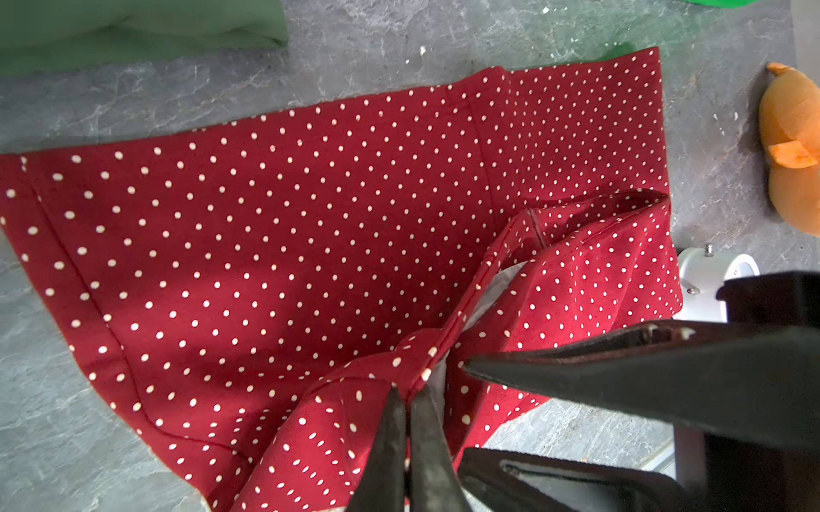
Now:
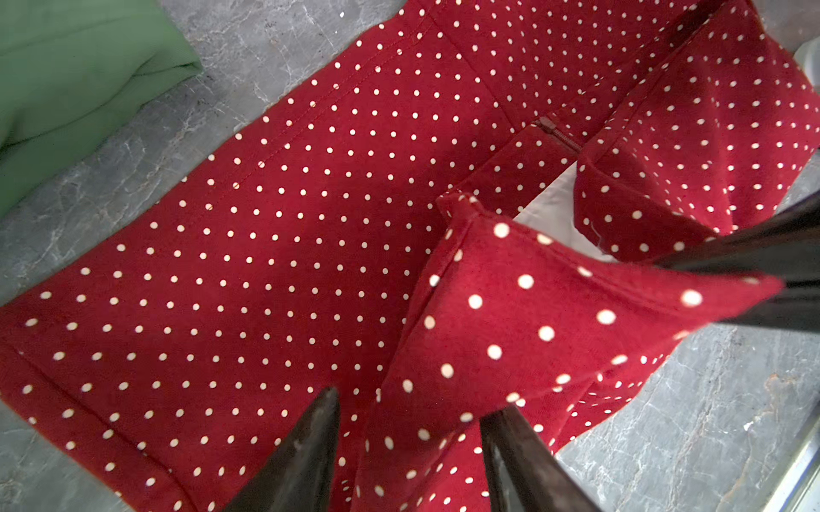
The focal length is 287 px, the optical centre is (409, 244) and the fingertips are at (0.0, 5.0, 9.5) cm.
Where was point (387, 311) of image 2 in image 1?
[347, 298]
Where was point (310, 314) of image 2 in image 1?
[289, 274]
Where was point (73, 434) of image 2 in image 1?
[55, 284]
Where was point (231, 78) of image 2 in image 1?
[303, 62]
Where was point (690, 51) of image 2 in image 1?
[637, 219]
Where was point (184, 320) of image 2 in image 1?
[184, 232]
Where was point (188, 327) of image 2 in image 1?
[185, 239]
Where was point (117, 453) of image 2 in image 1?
[85, 315]
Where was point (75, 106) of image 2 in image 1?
[177, 28]
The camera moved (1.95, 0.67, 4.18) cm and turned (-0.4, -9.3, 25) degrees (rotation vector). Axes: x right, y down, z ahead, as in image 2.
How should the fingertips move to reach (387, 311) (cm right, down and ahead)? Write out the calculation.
Same point in image 1: (347, 298)
Lens distortion: small
Without the rotation = (347, 298) rotated by (0.4, 9.3, -25) degrees = (421, 306)
Shift in x = 421 - 387 = 34 px
Pixels from centre = 421 - 409 = 12 px
Depth = (focal length * move right - pixels from centre * move ahead) / shift = (287 * 1.95 - 12 * 4.18) / 34 = (559.65 - 50.16) / 34 = 509.49 / 34 = 15.0 cm
Right of the camera ~ -1.2 cm
Down from the camera ~ 3.3 cm
From the fingertips = (right, down, depth) - fingertips = (-1.2, 3.3, 15.0) - (0.0, 5.0, 9.5) = (-1.2, -1.7, 5.5) cm
Between the fingers? no
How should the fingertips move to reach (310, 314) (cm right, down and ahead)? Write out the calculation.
Same point in image 1: (289, 274)
Lens distortion: small
Without the rotation = (289, 274) rotated by (0.4, 9.3, -25) degrees = (361, 307)
Shift in x = 361 - 310 = 51 px
Pixels from centre = 361 - 409 = -48 px
Depth = (focal length * move right - pixels from centre * move ahead) / shift = (287 * 1.95 - (-48) * 4.18) / 51 = (559.65 - (-200.64)) / 51 = 760.29 / 51 = 14.9 cm
Right of the camera ~ -5.1 cm
Down from the camera ~ 3.4 cm
From the fingertips = (right, down, depth) - fingertips = (-5.1, 3.4, 14.9) - (0.0, 5.0, 9.5) = (-5.1, -1.6, 5.4) cm
Between the fingers? no
